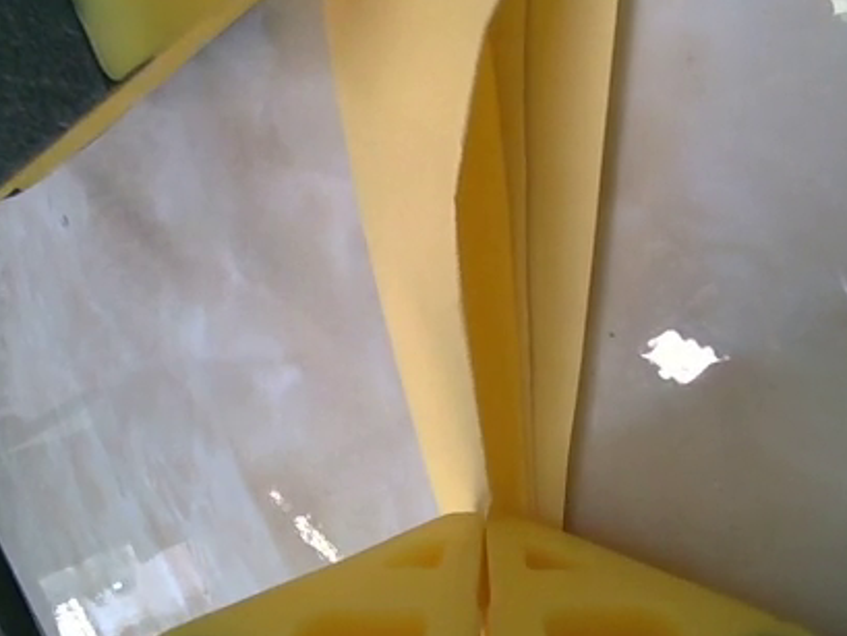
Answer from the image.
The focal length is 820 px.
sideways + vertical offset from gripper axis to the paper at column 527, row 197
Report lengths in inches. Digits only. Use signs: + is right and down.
[0.1, -1.6]
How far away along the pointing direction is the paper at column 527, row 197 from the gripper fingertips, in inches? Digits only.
0.4
